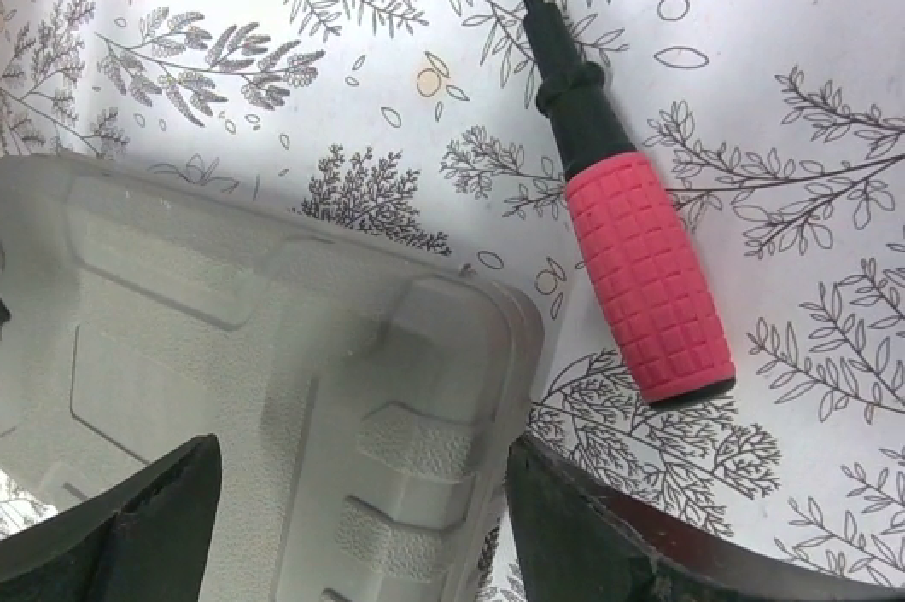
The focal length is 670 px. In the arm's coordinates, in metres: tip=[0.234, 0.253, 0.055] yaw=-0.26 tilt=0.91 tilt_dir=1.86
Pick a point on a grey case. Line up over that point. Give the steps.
Grey case: at (356, 374)
Going straight down, the gripper lands at: (366, 450)
Gap right in the picture ≈ -0.002 m
Gap up in the picture ≈ 0.017 m
Picture right, in the arm's axes = (cos(yaw), sin(yaw)) = (cos(-0.26), sin(-0.26)) = (0.966, -0.257)
Picture up, in the arm's axes = (-sin(yaw), cos(yaw)) = (0.257, 0.966)
Move = gap right × picture right + gap up × picture up = -0.002 × (0.966, -0.257) + 0.017 × (0.257, 0.966) = (0.002, 0.017) m
New position = tip + move = (0.234, 0.253) + (0.002, 0.017) = (0.236, 0.270) m
Length of the move = √(0.002² + 0.017²) = 0.017 m
Lined up before the move (within 0.02 m)? 0.017 < 0.02, so yes
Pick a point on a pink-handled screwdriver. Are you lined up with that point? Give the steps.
Pink-handled screwdriver: at (644, 272)
Going straight down, the gripper lands at: (366, 450)
Gap right in the picture ≈ 0.052 m
Gap up in the picture ≈ 0.040 m
Picture right, in the arm's axes = (cos(yaw), sin(yaw)) = (cos(-0.26), sin(-0.26)) = (0.966, -0.257)
Picture up, in the arm's axes = (-sin(yaw), cos(yaw)) = (0.257, 0.966)
Move = gap right × picture right + gap up × picture up = 0.052 × (0.966, -0.257) + 0.040 × (0.257, 0.966) = (0.061, 0.025) m
New position = tip + move = (0.234, 0.253) + (0.061, 0.025) = (0.295, 0.278) m
Length of the move = √(0.061² + 0.025²) = 0.066 m
Lined up (within 0.02 m)? 0.066 ≥ 0.02, so no
